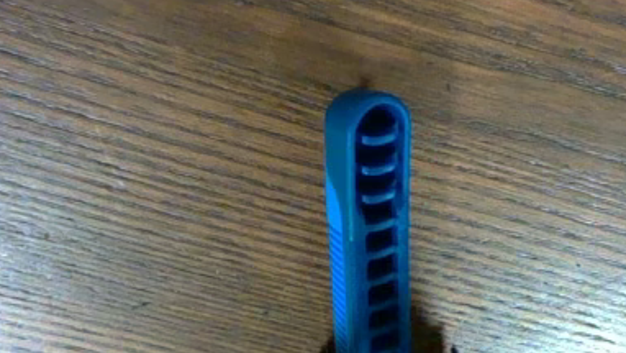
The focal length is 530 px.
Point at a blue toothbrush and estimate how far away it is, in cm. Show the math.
Location: (369, 119)
Edges: (333, 289), (408, 289)
Size in pixels = 408 - 333 = 75 px
Actual size ≈ 1.2 cm
Depth = focal length * actual size / size in pixels = 530 * 1.2 / 75 = 8.5 cm
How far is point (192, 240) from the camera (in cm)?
8.8
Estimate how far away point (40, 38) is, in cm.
7.7
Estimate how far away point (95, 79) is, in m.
0.079
